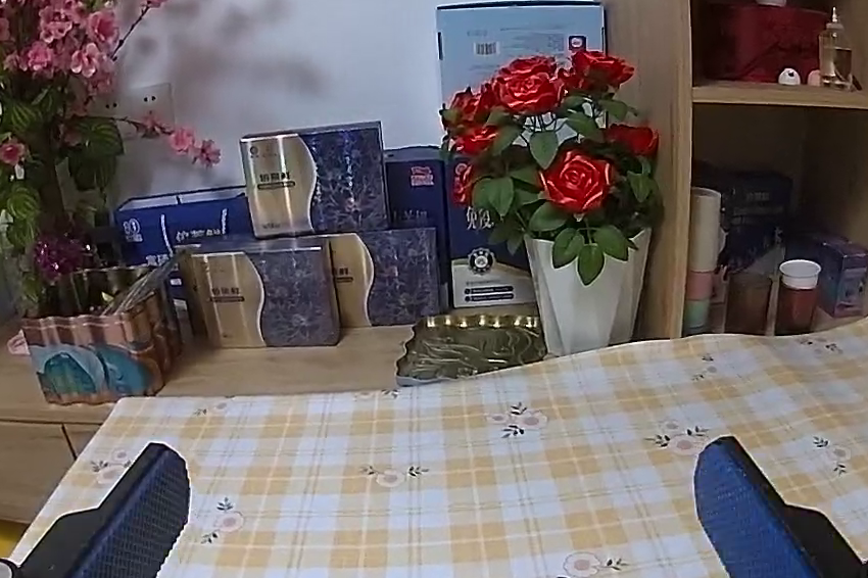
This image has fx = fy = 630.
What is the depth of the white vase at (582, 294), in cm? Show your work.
Actual span ≈ 14.1 cm
Endpoints: (537, 298), (640, 289)
Span in the image = √((640 - 537)² + (298 - 289)²) = 103 px
Distance from the camera = focal length · actual span / span in the image = 630 · 14.1 / 103 = 86.2 cm
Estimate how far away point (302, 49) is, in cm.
103.6
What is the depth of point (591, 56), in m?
0.723
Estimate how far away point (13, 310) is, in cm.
115.1
